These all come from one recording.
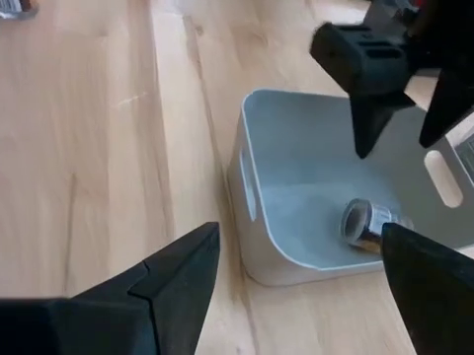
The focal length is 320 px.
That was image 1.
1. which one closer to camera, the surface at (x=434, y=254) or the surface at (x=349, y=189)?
the surface at (x=434, y=254)
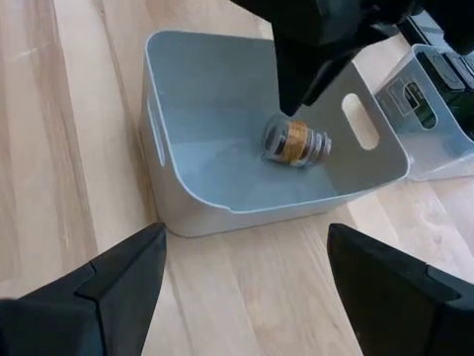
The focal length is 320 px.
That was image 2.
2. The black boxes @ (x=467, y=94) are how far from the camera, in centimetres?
about 36.1 centimeters
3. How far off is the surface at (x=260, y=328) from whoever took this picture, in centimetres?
about 23.5 centimeters
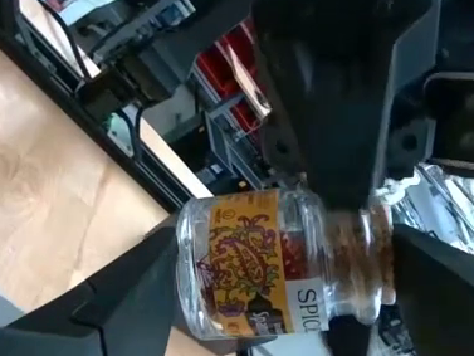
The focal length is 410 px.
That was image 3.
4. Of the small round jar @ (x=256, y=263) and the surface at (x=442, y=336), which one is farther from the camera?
the small round jar @ (x=256, y=263)
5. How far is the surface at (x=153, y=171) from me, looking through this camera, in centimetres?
about 62.6 centimeters
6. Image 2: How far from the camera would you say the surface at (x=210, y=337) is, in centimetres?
about 21.8 centimeters
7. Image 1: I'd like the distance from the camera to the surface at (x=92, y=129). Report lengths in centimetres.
about 28.5 centimeters
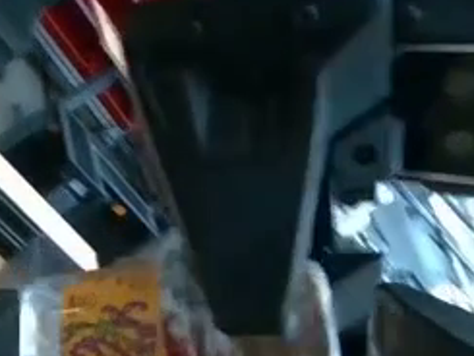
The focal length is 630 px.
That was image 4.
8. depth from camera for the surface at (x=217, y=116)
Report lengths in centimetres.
about 13.8 centimeters
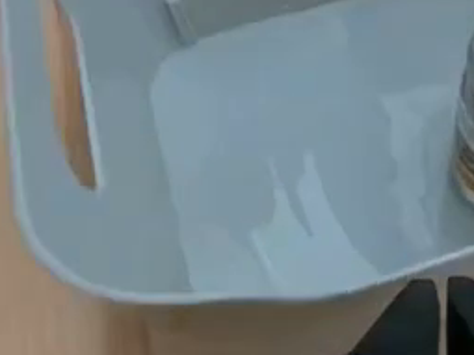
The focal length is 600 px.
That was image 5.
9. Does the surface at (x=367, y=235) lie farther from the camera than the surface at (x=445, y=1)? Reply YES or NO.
NO
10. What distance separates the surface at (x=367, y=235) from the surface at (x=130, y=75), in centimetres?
about 9.3 centimeters
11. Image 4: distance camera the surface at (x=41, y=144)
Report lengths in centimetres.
about 224.7 centimeters
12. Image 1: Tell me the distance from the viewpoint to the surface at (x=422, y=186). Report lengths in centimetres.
about 29.3 centimeters
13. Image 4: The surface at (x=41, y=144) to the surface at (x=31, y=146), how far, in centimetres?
about 4.4 centimeters
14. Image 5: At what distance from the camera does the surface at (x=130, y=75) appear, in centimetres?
about 20.8 centimeters
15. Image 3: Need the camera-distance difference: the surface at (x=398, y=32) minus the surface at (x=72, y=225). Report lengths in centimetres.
about -31.1 centimeters
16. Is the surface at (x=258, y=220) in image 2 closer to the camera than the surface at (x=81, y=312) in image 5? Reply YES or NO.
NO
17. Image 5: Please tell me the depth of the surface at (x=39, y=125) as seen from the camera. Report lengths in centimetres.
about 12.3 centimeters
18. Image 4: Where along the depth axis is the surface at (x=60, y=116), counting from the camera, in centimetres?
about 239.3 centimeters
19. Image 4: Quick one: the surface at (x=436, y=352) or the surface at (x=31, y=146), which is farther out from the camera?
the surface at (x=31, y=146)
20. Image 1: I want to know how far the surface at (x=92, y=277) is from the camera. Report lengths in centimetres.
about 22.6 centimeters
